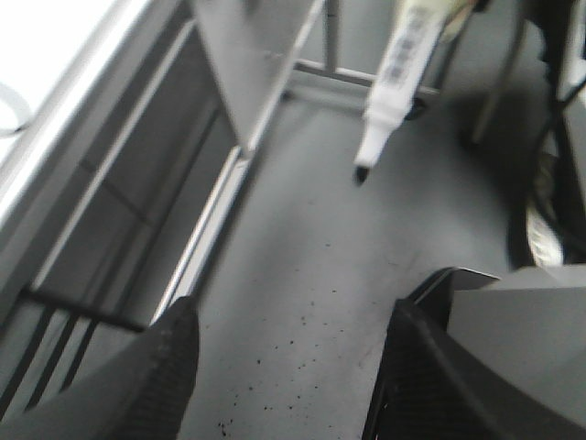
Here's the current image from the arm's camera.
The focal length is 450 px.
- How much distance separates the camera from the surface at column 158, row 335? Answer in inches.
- Its depth is about 3.5 inches.
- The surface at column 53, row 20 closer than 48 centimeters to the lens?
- yes
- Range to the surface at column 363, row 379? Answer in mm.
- Estimated at 955 millimeters.
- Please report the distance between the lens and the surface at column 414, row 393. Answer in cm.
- About 9.4 centimeters from the camera.
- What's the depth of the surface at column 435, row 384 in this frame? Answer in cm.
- It's 8.4 centimeters away.
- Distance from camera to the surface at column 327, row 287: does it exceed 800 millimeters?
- yes
